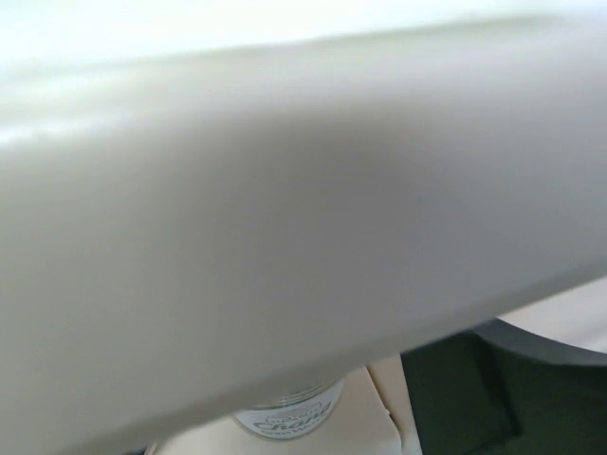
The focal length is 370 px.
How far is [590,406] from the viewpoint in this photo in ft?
0.161

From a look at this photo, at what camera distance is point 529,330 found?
23.4 centimetres

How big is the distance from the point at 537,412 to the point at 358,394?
0.532ft

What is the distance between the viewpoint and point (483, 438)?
7.2cm

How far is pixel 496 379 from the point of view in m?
0.066

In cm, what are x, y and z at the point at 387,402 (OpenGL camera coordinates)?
(4.7, -9.5, -20.3)

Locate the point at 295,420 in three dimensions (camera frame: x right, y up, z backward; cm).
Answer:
(-0.3, -7.4, -14.3)

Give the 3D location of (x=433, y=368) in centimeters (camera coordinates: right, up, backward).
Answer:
(3.4, -3.6, -9.6)

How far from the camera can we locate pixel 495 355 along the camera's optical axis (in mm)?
68

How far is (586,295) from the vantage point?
25.2cm

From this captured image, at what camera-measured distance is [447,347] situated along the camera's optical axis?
3.48 inches

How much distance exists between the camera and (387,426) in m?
0.194

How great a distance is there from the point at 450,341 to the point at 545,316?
200mm

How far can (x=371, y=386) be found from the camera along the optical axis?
0.208 m
